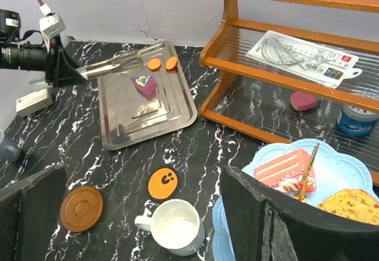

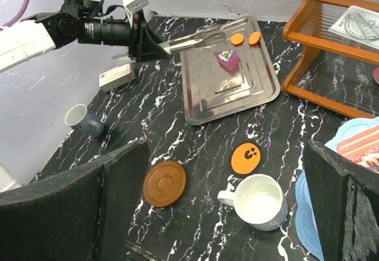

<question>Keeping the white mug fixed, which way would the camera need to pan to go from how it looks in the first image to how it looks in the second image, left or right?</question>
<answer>left</answer>
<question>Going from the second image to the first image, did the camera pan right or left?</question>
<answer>right</answer>
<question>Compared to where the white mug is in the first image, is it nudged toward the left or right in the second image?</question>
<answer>right</answer>
